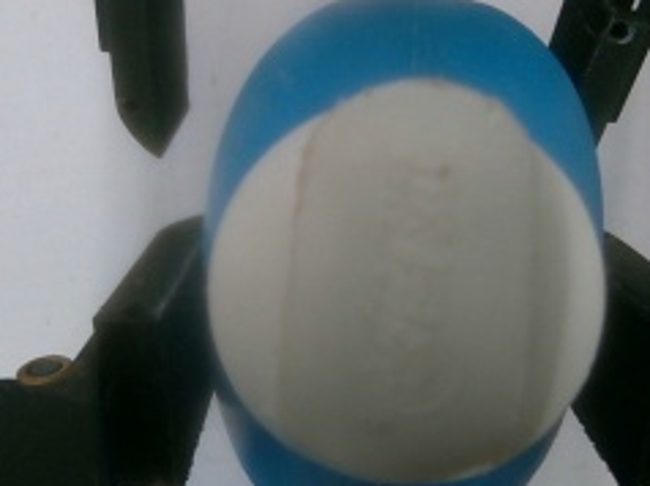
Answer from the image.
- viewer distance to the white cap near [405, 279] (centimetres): 6
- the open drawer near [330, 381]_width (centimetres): not visible
